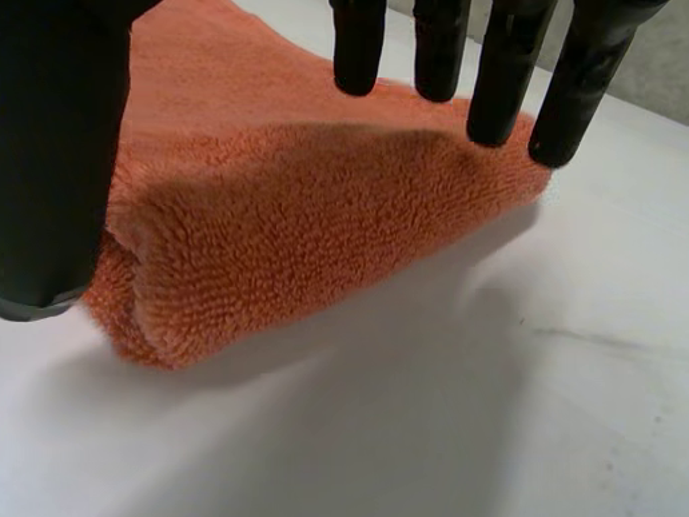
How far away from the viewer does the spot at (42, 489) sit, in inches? Somewhere near 4.0 in.
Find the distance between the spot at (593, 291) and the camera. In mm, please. It's roughly 214 mm from the lens.
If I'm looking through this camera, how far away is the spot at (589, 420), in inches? 6.0 in or so.
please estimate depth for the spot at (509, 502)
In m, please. The camera is 0.123 m from the spot at (509, 502).
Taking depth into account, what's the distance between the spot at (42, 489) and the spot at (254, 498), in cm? ~4.2 cm
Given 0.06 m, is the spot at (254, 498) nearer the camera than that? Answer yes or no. no
